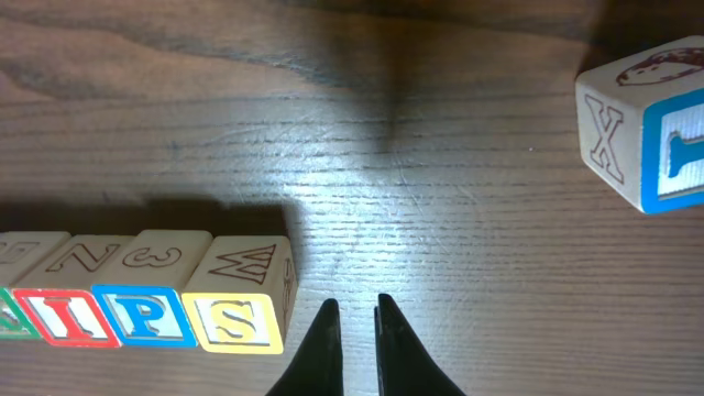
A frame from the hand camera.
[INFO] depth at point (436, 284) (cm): 14.4
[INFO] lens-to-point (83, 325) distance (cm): 12.5
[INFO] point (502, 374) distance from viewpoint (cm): 17.1
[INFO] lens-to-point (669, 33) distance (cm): 9.3
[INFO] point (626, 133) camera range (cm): 8.3
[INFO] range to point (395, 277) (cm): 14.4
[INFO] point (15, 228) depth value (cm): 14.5
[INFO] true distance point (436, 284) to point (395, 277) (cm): 1.7
